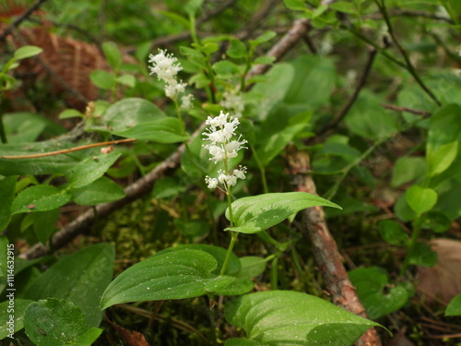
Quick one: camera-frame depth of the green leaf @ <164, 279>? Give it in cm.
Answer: The green leaf @ <164, 279> sits about 21.3 centimeters away.
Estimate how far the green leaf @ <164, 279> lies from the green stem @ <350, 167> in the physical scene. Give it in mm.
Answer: Roughly 147 millimeters.
